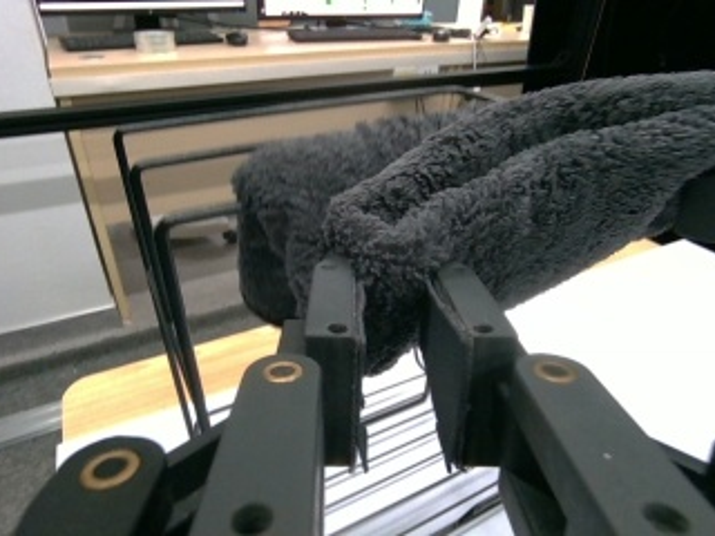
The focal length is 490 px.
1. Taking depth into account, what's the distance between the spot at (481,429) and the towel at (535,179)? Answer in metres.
0.063
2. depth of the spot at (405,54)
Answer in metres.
1.493
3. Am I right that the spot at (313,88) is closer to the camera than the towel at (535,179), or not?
no
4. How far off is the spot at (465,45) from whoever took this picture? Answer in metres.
1.593
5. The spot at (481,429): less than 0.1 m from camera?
yes
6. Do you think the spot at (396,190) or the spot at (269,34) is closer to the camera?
spot at (396,190)
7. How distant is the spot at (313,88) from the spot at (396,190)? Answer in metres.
1.049
